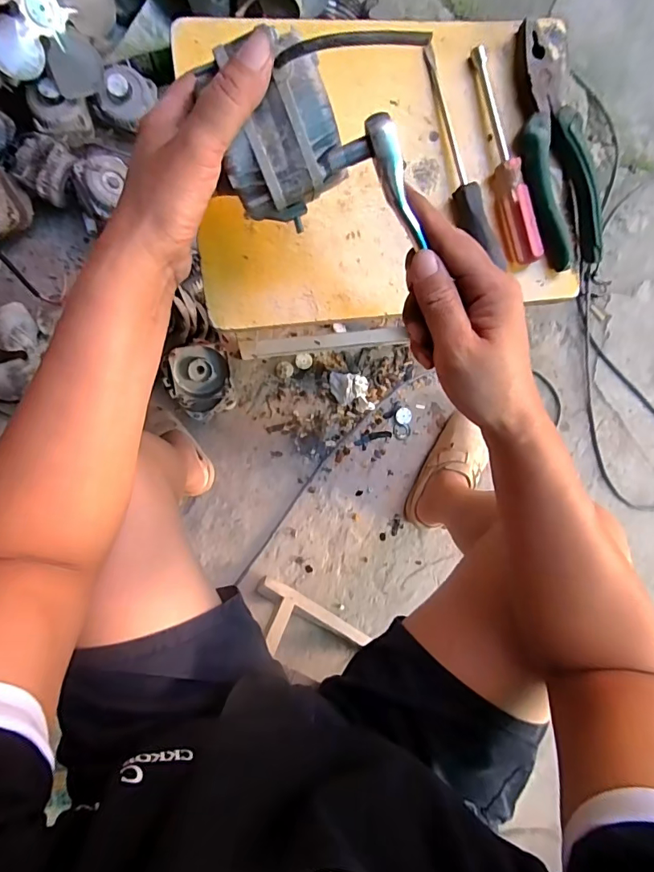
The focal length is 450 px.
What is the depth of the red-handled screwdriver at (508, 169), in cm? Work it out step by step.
Opposite edges: (473, 49), (528, 264)
Actual size across the view: about 19.1 cm
Size in pixels = sqrt((528 - 473)^2 + (264 - 49)^2) = 222 px
Distance = focal length * actual size / size in pixels = 450 * 19.1 / 222 = 38.7 cm
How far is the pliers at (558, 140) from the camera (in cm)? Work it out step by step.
Opposite edges: (535, 19), (589, 273)
Actual size across the view: about 22.5 cm
Size in pixels = sqrt((589 - 535)^2 + (273 - 19)^2) = 260 px
Distance = focal length * actual size / size in pixels = 450 * 22.5 / 260 = 38.9 cm
